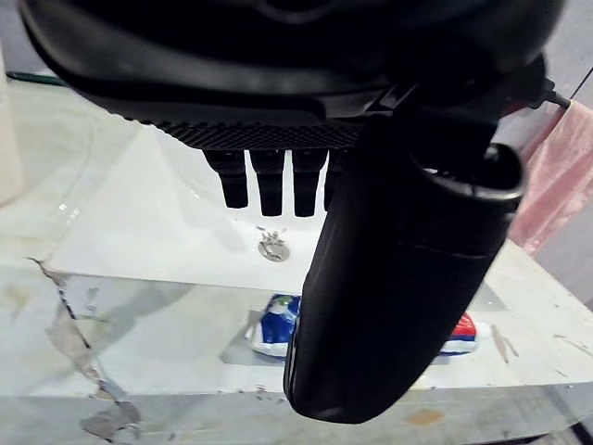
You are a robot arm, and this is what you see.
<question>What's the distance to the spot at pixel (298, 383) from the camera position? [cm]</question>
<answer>7.3</answer>
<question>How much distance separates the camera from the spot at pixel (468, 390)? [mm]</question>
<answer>230</answer>
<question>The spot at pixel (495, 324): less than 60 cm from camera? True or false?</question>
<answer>true</answer>
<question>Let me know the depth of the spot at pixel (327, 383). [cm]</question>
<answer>6.6</answer>
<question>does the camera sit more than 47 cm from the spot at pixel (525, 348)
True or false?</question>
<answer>false</answer>
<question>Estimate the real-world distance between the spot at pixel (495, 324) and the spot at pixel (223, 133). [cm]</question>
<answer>33.7</answer>
